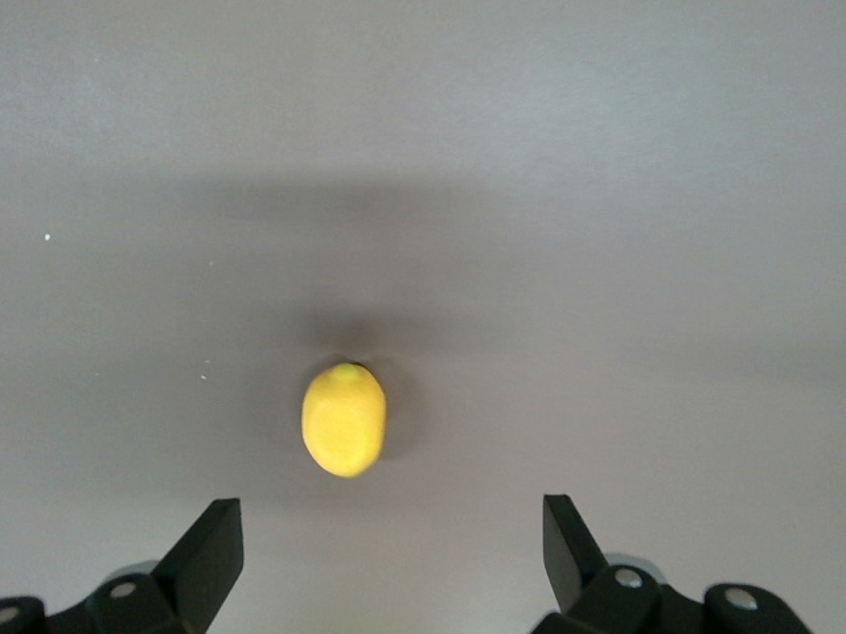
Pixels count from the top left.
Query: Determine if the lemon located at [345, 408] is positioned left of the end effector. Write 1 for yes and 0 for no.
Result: 1
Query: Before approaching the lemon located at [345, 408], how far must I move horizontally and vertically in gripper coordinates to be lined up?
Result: 4.5cm left, 2.8cm down
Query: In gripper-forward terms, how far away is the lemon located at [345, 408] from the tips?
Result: 20.2cm
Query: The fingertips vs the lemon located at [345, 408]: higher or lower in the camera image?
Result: lower
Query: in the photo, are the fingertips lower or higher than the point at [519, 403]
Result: lower
